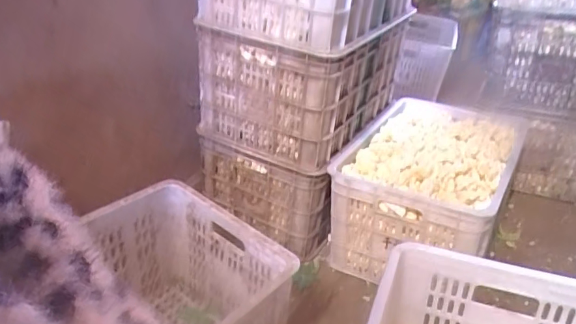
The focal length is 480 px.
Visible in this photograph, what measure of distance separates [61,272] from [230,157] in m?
1.062

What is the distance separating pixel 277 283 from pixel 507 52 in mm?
929

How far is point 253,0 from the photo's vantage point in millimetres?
1005

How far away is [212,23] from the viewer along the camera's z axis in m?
1.068

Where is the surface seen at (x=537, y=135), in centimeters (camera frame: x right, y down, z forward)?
(71.8, -7.8, 137.8)

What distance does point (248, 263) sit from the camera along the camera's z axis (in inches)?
36.88

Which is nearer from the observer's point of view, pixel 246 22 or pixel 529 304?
pixel 529 304

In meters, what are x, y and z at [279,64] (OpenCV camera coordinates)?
(-0.019, -0.213, 1.047)

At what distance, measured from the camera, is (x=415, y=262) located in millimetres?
775

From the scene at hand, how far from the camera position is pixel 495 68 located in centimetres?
135.1

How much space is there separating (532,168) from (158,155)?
1108 mm

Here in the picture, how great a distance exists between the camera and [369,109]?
124.1cm

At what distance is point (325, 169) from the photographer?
3.534ft

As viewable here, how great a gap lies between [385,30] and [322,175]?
37.8 cm

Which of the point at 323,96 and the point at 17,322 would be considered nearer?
the point at 17,322

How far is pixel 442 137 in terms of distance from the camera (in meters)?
1.210

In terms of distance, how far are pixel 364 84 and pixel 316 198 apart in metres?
0.297

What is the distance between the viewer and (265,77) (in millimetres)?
1069

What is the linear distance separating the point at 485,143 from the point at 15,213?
1.173 metres

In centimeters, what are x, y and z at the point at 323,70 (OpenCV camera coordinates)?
(7.4, -19.0, 99.6)

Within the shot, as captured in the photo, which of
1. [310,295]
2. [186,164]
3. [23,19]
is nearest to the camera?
[23,19]

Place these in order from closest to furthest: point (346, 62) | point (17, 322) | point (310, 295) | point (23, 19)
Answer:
1. point (17, 322)
2. point (23, 19)
3. point (346, 62)
4. point (310, 295)
